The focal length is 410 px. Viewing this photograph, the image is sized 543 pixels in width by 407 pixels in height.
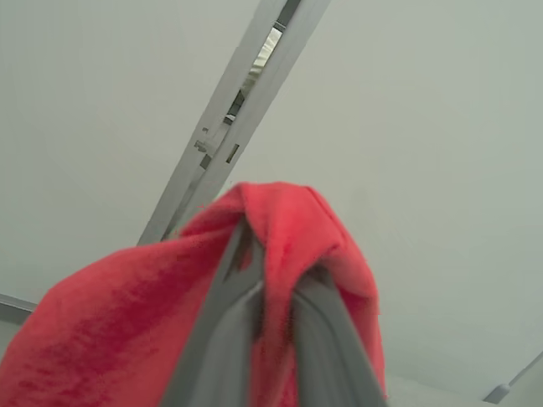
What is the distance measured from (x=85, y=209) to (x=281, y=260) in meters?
0.650

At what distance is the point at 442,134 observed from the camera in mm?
719

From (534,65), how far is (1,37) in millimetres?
816

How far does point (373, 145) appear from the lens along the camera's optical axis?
704mm

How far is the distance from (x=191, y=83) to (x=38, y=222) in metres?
0.338

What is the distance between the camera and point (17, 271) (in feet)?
2.266

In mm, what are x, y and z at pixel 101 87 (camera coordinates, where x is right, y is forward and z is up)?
(-244, 576, 167)

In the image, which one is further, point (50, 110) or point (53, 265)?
point (53, 265)

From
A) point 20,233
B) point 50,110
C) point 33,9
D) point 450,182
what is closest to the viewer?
point 33,9

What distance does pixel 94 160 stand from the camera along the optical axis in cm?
62.5

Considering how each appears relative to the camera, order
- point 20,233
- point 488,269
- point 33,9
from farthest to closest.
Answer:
point 488,269
point 20,233
point 33,9

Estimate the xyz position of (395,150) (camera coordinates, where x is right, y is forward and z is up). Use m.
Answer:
(0.215, 0.717, 0.092)

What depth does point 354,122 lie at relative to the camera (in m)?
0.678

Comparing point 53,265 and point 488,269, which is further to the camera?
point 488,269

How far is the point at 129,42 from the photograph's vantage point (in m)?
0.555

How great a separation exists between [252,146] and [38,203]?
353 millimetres

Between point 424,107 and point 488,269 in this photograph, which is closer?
point 424,107

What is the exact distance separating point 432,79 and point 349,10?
184 millimetres

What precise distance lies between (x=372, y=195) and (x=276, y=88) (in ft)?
0.883

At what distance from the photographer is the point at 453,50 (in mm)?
648

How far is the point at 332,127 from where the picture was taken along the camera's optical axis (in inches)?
26.59

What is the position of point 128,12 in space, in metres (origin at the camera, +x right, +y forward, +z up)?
(-0.192, 0.536, 0.258)

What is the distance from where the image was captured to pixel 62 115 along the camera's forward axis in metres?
0.583
